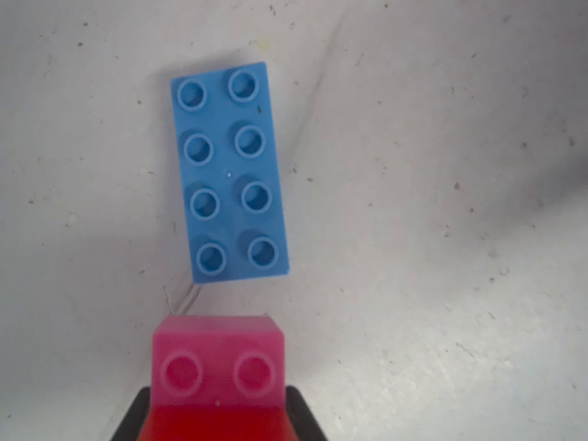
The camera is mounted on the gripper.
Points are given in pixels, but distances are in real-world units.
Distance of point <386, 185> relative to point <133, 44>? Roughly is fine. Don't use digits. eleven centimetres
Where along the depth axis is point <133, 44>, counting from the camera? Roughly is fine. Don't use digits. twelve centimetres
What's the length of the vector from point <442, 168> to point <403, 61>? Roughly is fine. Don't use digits. four centimetres
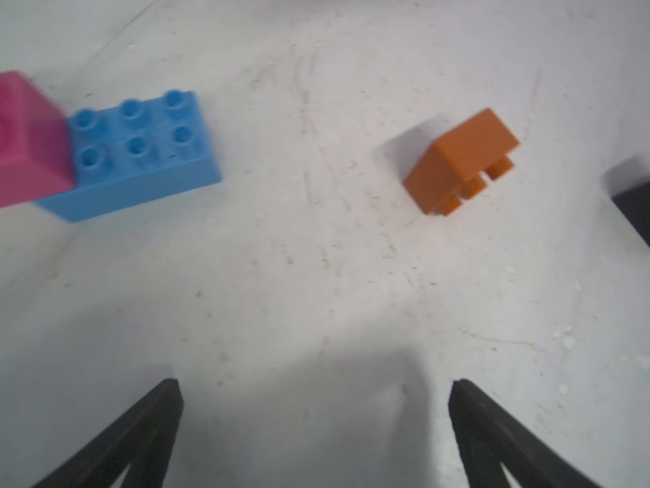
Distance of point <484, 145> relative to point <444, 69>? Roughly is fine. Don't use digits. eight centimetres
Where along the depth axis is point <484, 145>, counting from the camera? Roughly is fine. Don't use digits. eleven centimetres
What's the length of the vector from point <475, 232> to point <201, 203>? Roughly is fine. Don't use digits. thirteen centimetres
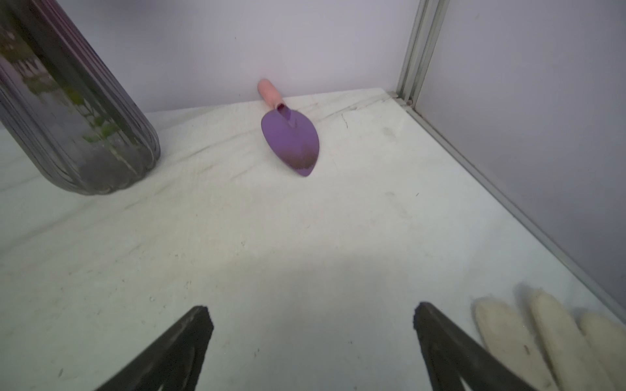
Distance of point <537, 296> relative to point <201, 20>? Roughly is fine. Don't use digits. forty-five centimetres
Where along the depth axis is point <537, 296>, counting from the camera? Roughly is fine. Don't use digits. fifteen centimetres
What's the length of the vector from point <51, 135> to point <55, 354>? Roughly is fine. Don't use digits. sixteen centimetres
